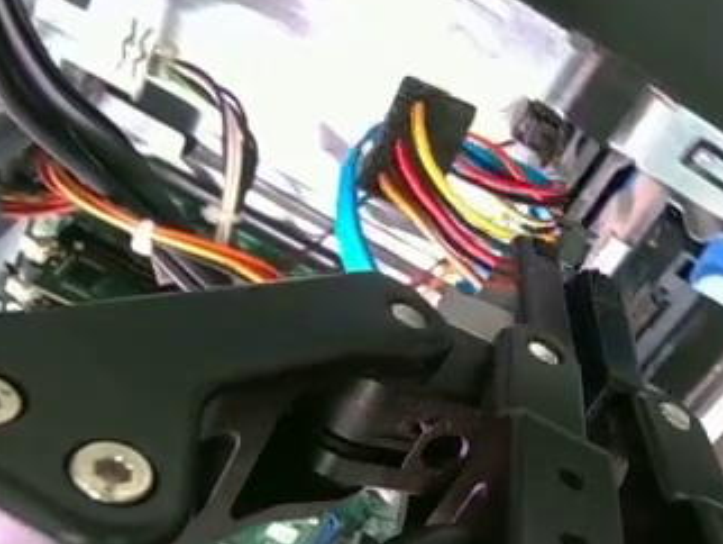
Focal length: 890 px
### Which is closest to the camera between pixel (317, 461) and pixel (104, 452)?
Looks like pixel (104, 452).

### Say the depth of pixel (288, 383).
Depth: 9.7 cm.

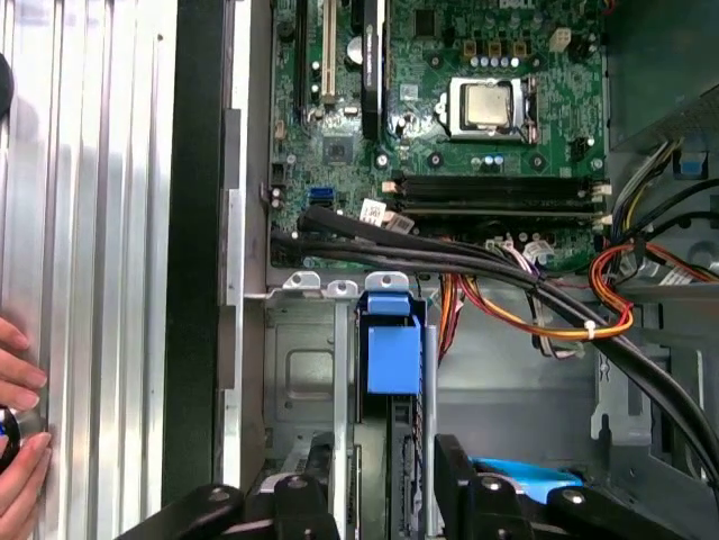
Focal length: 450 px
### Say the depth of pixel (234, 450).
Depth: 16.7 cm.

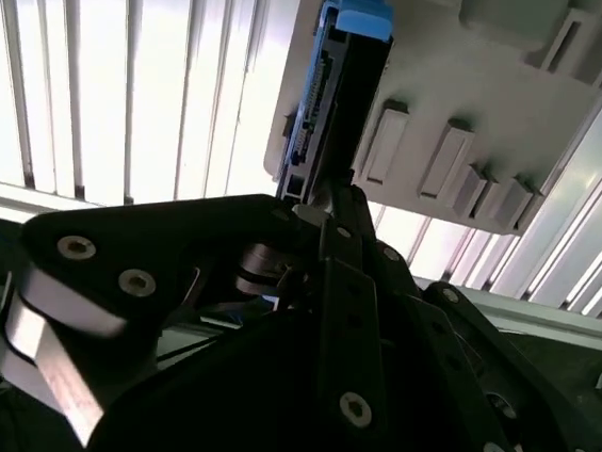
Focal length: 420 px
### Say the depth of pixel (63, 148).
Depth: 32.8 cm.

